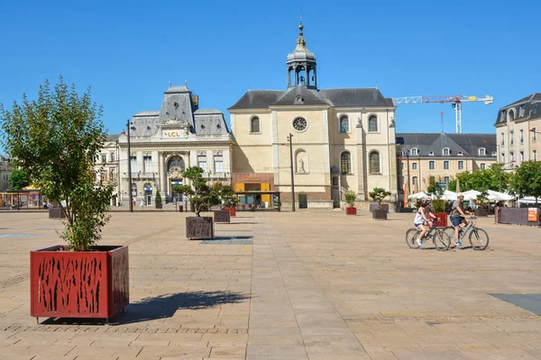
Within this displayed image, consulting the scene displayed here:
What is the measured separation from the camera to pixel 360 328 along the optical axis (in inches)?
272

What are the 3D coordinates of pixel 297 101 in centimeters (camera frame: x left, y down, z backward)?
(-350, -1039, -7638)

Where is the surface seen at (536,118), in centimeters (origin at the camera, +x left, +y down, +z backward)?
(-3134, -729, -6844)

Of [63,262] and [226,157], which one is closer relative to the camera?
[63,262]

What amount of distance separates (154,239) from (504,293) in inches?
516

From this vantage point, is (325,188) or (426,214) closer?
(426,214)

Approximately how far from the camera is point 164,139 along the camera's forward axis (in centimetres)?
7875

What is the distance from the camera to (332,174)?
77.3m

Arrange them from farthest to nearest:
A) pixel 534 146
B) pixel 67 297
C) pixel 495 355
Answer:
pixel 534 146 → pixel 67 297 → pixel 495 355

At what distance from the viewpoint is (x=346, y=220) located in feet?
120

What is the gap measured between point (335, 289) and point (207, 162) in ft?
228

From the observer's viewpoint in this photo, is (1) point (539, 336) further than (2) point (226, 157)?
No

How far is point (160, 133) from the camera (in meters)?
79.2

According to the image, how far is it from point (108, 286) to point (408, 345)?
11.7 feet

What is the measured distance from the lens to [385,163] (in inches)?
3083

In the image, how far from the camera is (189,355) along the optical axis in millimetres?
5809

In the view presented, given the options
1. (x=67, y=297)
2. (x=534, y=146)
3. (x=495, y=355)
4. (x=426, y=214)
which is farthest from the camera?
(x=534, y=146)

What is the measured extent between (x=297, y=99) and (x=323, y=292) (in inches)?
2696

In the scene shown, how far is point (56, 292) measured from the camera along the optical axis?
23.1 feet

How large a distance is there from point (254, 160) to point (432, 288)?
69.0m

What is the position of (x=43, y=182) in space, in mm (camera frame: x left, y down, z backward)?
(2953, 29, -7551)

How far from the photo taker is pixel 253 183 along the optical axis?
76125 millimetres

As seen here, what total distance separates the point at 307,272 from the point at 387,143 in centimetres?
6853
